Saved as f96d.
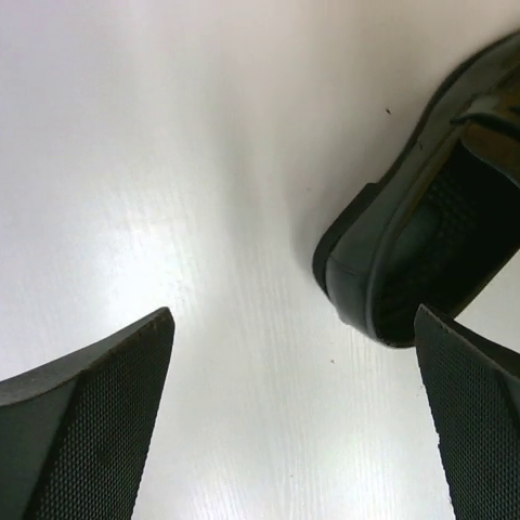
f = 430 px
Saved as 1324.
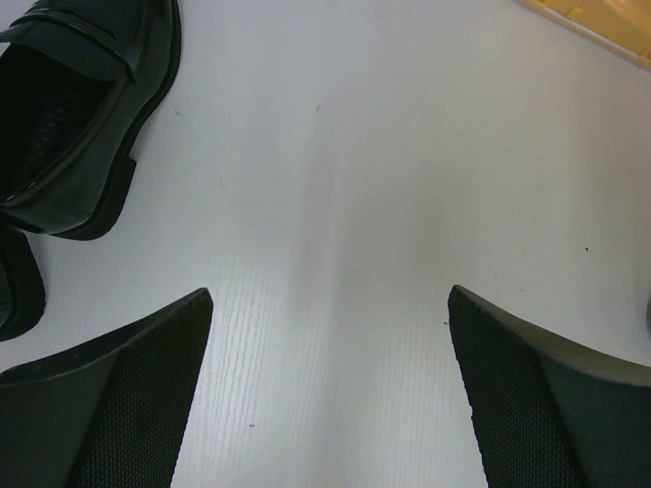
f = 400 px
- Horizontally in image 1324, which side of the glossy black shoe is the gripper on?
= right
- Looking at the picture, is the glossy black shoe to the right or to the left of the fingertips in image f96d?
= right
